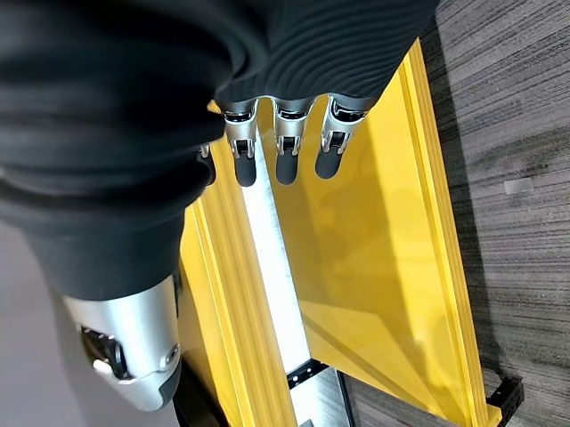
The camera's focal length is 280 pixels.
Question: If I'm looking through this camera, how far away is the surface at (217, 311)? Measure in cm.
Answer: Around 21.1 cm.

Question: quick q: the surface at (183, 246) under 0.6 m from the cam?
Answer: Yes

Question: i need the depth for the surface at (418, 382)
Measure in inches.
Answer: Around 18.8 in.

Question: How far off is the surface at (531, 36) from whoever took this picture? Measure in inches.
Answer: Maybe 15.1 in.

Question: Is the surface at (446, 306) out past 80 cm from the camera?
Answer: No

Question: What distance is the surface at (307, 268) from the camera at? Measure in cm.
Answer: The depth is 68.0 cm.

